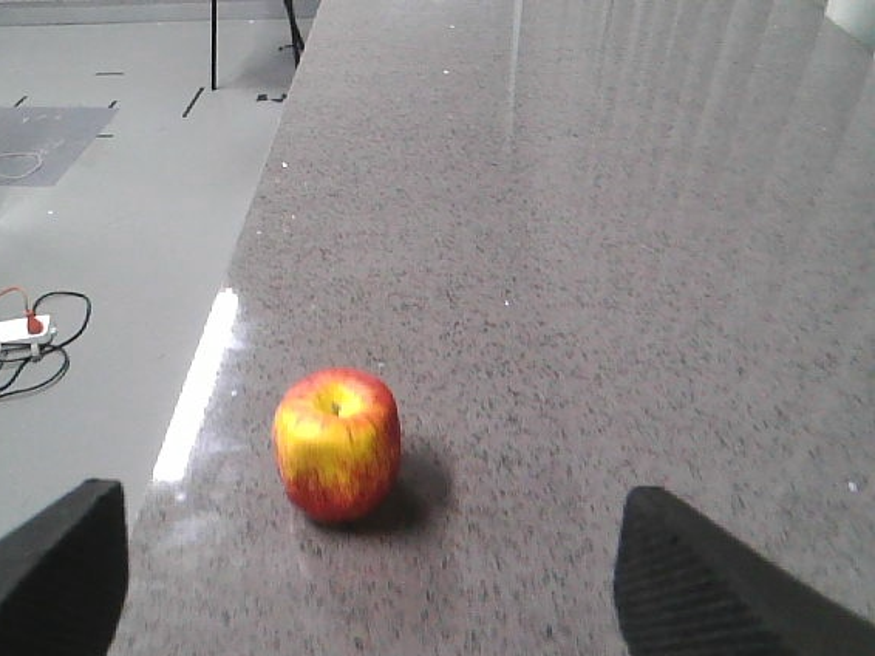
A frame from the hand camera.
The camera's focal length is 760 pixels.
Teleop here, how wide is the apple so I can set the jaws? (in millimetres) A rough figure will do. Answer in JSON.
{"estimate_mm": 64}
